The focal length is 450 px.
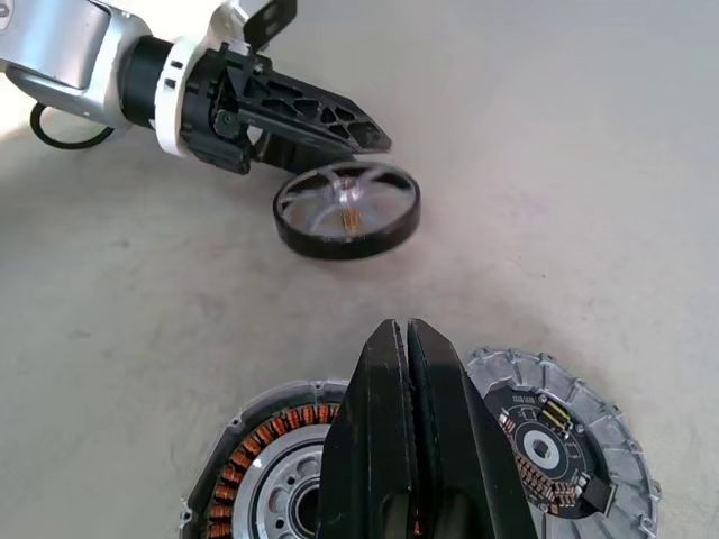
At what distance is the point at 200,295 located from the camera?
24.5 cm

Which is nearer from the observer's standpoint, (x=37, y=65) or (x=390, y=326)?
(x=390, y=326)

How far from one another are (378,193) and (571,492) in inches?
6.65

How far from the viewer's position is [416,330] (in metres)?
0.09

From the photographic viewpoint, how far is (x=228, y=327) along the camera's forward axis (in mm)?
231

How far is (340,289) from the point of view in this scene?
240 mm

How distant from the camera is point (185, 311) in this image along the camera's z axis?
239 millimetres

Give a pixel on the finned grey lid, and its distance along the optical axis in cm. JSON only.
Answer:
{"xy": [549, 444], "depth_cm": 17.1}

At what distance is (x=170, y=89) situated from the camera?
0.23 m

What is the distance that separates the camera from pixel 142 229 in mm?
281

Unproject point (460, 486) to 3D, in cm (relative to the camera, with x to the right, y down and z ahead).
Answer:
(1.5, 2.9, 5.9)

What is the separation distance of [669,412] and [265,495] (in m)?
0.17

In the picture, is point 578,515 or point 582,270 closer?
point 578,515

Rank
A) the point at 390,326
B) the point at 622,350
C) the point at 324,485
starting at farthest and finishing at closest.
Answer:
the point at 622,350 → the point at 390,326 → the point at 324,485

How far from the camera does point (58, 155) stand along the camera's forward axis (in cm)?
33.9

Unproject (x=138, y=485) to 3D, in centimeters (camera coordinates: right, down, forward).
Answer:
(-8.9, 9.1, 18.3)
